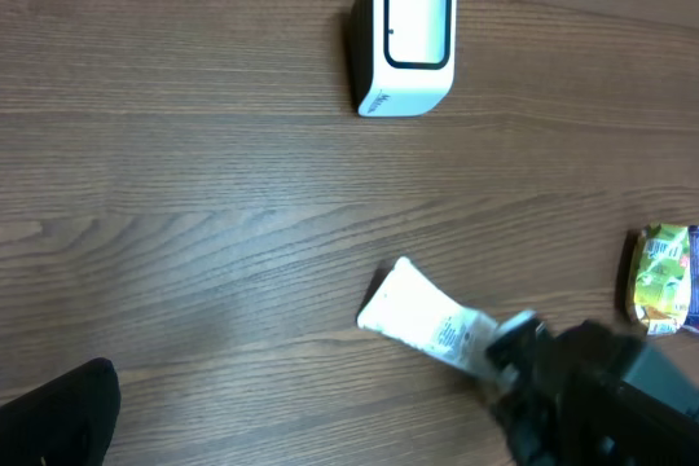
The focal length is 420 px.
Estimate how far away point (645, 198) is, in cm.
58.2
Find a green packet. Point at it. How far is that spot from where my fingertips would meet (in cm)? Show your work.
Where the fingertips would meet: at (328, 383), depth ~ 9.5 cm
Green packet: at (659, 272), depth ~ 50.9 cm
Forward = object depth - fingertip depth = 50.9 - 9.5 = 41.4 cm
Right of the fingertips ~ 40.1 cm
Down from the fingertips ~ 1.3 cm
Total distance = sqrt(forward**2 + right**2 + down**2) = sqrt(41.4**2 + 40.1**2 + 1.3**2) = 57.7 cm
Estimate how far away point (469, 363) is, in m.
0.43
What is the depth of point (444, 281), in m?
0.45
